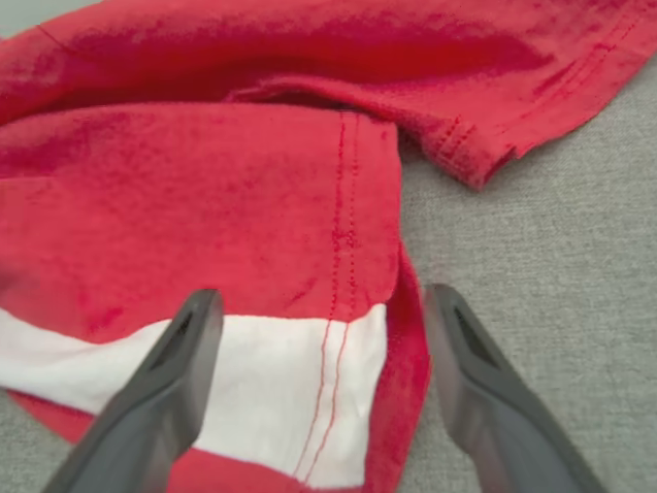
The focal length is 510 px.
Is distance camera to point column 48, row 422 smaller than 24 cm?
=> yes
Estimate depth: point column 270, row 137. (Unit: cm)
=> roughly 16.2 cm
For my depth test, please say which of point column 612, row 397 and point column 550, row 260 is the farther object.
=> point column 550, row 260
